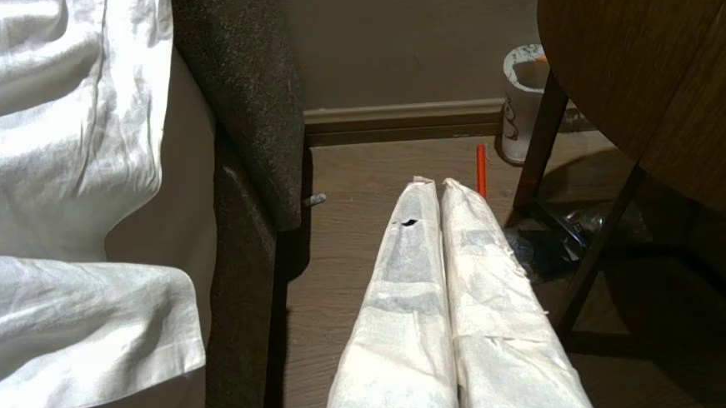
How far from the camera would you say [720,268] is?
30.32 inches

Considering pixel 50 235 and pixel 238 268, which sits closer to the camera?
pixel 50 235

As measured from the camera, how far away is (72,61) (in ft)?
0.920

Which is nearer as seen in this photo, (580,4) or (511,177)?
(580,4)

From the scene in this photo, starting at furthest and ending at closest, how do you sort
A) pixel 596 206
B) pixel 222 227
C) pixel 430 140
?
pixel 430 140 → pixel 596 206 → pixel 222 227

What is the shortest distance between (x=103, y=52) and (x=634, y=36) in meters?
0.298

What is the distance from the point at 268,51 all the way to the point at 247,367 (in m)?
0.364

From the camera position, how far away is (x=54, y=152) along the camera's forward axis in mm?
241

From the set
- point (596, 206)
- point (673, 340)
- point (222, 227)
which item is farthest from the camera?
point (596, 206)

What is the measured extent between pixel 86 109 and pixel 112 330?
0.372 feet

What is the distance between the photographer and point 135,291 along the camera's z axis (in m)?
0.237

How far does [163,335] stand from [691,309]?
0.761 meters

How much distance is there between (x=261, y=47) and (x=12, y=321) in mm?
465

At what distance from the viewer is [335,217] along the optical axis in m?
0.914

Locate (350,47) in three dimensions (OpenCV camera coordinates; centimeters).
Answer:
(-1.7, -23.6, 81.9)

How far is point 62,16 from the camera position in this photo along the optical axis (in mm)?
291

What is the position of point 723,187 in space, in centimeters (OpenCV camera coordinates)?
(21.9, -1.0, 31.3)

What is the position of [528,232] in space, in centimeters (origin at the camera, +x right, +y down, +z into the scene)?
(26.3, 4.6, 83.4)

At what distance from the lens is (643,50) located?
0.979ft

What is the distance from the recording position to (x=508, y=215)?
34.19 inches

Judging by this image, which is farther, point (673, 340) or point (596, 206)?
point (596, 206)

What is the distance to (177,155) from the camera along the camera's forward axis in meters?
0.426

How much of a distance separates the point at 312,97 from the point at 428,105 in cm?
19.9
